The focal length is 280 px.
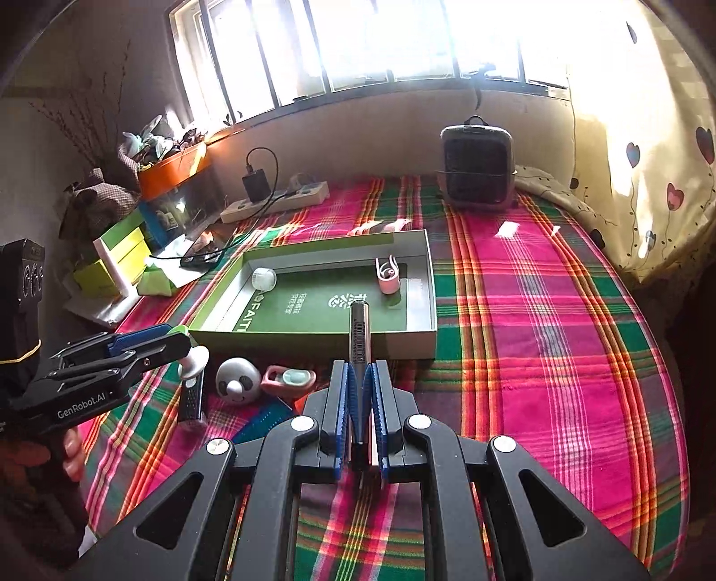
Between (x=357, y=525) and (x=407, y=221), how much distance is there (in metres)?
0.376

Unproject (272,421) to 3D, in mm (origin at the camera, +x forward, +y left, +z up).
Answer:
(186, 63, -92)

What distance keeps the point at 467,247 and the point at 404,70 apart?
43.0 centimetres

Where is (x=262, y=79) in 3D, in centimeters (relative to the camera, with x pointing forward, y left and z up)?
(48.6, 22.9, 54.3)

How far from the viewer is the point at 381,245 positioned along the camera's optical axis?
31.7 centimetres

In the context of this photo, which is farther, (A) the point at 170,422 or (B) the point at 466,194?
(B) the point at 466,194

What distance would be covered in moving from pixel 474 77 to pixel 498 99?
66 mm

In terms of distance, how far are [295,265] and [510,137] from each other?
36.1cm

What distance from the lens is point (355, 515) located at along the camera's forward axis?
0.135 m

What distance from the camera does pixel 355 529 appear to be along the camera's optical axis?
128mm

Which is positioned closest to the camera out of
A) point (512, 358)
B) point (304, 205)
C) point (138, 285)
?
point (512, 358)

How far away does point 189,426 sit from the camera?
0.202 metres

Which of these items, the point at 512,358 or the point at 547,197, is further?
the point at 547,197

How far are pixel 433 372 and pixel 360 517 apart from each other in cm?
12.2

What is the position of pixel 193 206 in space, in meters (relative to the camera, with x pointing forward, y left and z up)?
(0.629, 0.447, 0.257)

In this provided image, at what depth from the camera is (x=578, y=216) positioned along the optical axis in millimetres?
339

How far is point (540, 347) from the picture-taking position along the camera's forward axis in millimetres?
194

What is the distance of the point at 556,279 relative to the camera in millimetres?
247

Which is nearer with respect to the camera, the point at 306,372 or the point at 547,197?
the point at 306,372

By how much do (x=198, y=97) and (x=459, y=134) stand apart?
0.764 meters

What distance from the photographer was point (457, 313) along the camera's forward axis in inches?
9.63

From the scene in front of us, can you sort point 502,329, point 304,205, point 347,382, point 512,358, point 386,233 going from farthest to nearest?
point 304,205, point 386,233, point 502,329, point 512,358, point 347,382

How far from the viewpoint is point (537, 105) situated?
36.3cm
